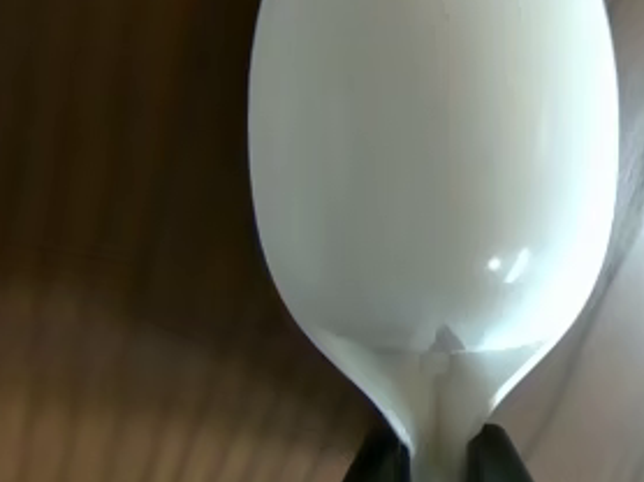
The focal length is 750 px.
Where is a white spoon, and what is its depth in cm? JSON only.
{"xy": [436, 96], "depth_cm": 7.1}
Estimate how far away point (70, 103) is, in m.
0.077
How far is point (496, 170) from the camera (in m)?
0.074
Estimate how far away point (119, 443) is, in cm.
10.1
